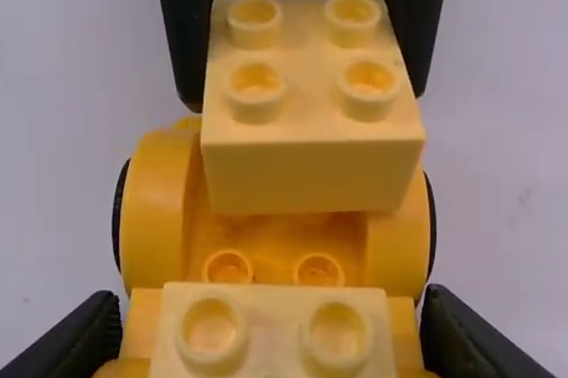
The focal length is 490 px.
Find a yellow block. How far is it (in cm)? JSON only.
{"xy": [311, 175], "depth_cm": 7.2}
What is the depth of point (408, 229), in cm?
8.2
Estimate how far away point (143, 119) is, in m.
0.14
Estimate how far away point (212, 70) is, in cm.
7.6
